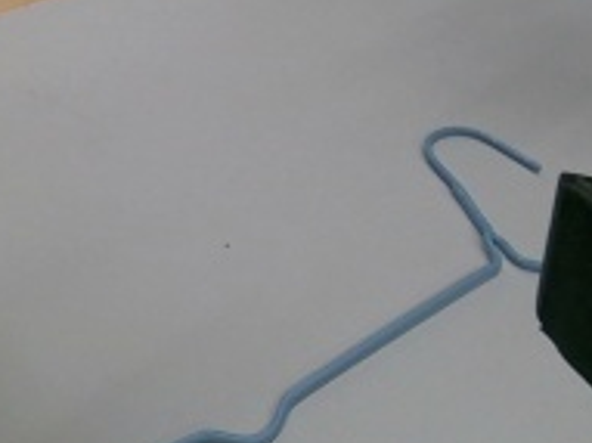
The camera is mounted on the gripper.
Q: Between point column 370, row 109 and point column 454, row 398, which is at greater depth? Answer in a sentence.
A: Point column 370, row 109 sits farther back.
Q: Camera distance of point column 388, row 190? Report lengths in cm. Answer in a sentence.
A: The depth is 36.4 centimetres.
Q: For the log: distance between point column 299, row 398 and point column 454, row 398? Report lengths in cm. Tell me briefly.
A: About 6.1 centimetres.
